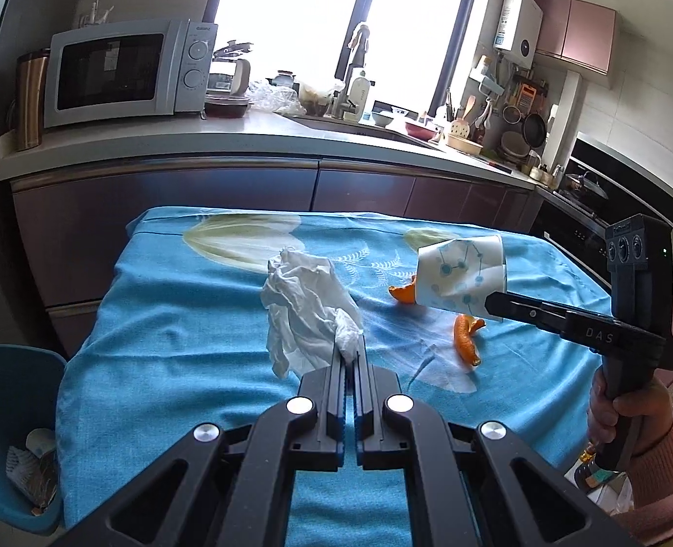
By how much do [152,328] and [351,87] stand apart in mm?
1198

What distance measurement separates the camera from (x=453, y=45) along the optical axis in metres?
1.344

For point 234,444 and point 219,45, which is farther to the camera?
point 219,45

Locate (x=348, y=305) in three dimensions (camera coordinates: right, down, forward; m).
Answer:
(0.006, 0.015, 0.143)

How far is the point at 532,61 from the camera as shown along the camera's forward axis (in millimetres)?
1413

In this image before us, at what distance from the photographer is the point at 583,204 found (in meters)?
1.234

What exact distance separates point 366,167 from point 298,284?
0.665 meters

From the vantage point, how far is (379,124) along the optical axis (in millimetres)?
1290

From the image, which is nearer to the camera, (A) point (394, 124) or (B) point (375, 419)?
(B) point (375, 419)

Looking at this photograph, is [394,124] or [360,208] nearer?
[360,208]

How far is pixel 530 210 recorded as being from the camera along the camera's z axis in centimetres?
141.0

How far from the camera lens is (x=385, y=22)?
1.107 meters

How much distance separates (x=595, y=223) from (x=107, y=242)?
1.945 meters

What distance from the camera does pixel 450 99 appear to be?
147.1 cm

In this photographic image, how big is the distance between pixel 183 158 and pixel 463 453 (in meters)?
0.613

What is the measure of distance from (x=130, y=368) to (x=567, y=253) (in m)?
1.748

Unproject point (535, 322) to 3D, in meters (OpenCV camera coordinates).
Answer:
(0.145, 0.037, 0.184)

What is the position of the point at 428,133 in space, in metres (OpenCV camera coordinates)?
(0.424, -0.650, 1.247)

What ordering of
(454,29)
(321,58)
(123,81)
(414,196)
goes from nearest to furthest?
(123,81), (414,196), (321,58), (454,29)

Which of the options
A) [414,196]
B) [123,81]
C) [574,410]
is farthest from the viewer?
[414,196]

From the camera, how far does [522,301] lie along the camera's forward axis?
0.197 m

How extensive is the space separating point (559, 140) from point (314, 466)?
231.3cm

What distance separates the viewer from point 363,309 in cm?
31.3
